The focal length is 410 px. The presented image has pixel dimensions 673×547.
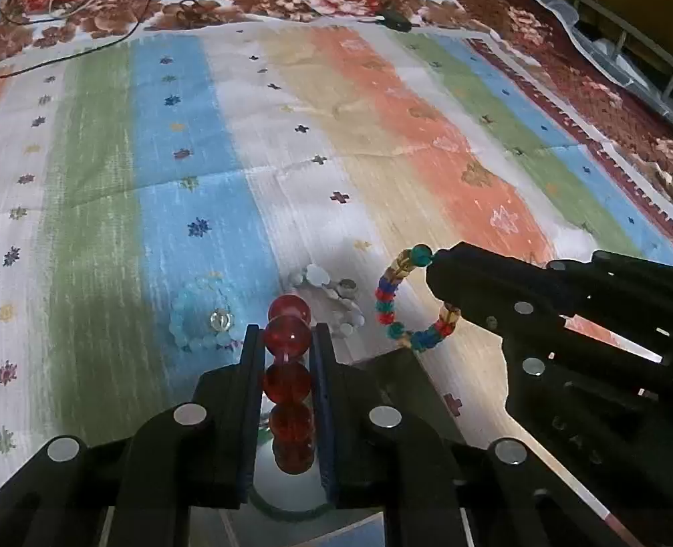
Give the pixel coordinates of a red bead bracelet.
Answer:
[289, 380]

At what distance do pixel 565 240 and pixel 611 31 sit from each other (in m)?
0.954

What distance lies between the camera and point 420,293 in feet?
1.197

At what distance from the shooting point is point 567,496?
57 mm

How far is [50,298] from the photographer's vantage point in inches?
11.13

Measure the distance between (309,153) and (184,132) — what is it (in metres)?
0.152

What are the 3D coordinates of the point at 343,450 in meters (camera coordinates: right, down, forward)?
(0.002, 0.033, 0.073)

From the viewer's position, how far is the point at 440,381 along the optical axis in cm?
31.1

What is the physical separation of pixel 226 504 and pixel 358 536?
0.713 ft

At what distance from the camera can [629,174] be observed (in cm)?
60.8

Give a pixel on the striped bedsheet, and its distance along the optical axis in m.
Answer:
(346,146), 0.468 m

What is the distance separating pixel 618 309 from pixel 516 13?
115.8 centimetres

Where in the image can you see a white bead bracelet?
(333, 293)

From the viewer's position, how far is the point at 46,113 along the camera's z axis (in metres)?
0.418

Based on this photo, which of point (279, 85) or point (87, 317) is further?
point (279, 85)

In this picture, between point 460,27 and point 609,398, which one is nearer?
point 609,398

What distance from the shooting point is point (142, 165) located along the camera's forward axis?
0.397 meters

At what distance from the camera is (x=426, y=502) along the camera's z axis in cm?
5.7

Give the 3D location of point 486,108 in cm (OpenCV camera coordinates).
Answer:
(26.1, -27.0, 62.2)

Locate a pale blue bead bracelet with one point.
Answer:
(202, 309)

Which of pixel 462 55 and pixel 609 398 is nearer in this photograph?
pixel 609 398

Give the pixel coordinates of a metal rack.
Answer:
(620, 39)
